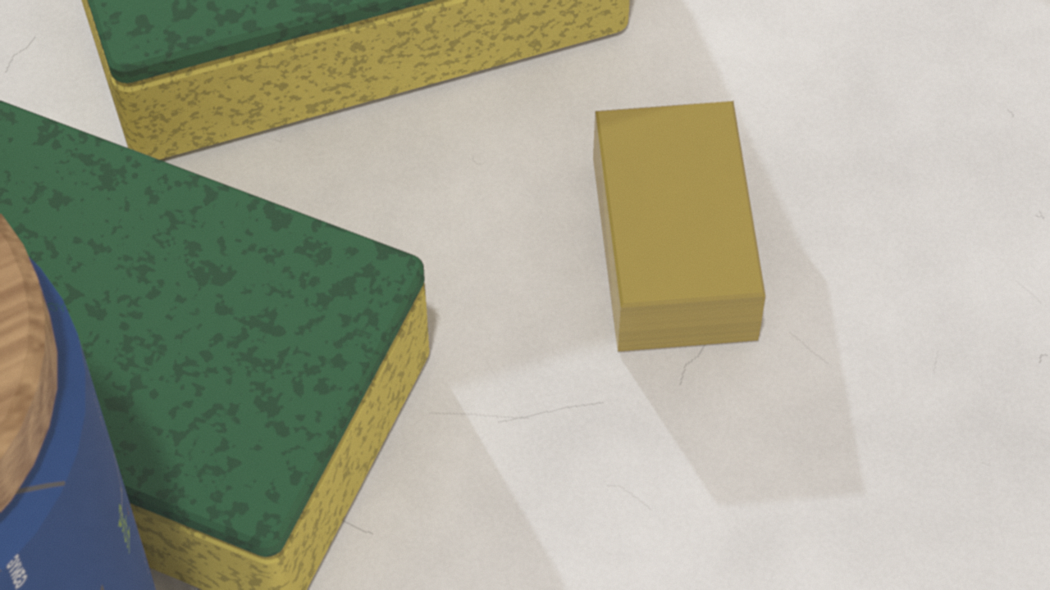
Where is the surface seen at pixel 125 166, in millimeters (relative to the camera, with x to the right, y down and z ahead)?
(-79, -25, 493)

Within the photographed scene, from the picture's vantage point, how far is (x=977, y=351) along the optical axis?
20.20 inches

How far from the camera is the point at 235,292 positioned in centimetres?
47.9

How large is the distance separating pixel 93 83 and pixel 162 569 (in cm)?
12.1

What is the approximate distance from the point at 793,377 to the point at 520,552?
68mm

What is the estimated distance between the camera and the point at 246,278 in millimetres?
480

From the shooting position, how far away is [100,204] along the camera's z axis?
0.489 metres

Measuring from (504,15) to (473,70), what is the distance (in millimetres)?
18

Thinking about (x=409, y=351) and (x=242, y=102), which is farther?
(x=242, y=102)

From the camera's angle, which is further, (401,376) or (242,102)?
(242,102)

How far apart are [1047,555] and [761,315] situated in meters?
0.074

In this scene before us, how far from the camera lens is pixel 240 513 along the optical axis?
45.5 centimetres

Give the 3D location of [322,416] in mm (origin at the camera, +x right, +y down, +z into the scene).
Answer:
(-38, 23, 465)

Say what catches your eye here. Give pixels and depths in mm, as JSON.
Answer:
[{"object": "block", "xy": [677, 226], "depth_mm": 506}]

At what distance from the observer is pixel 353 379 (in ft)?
1.538

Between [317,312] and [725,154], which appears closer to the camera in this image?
[317,312]

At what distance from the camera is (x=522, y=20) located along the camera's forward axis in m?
0.537

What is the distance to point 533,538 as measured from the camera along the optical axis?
1.612ft
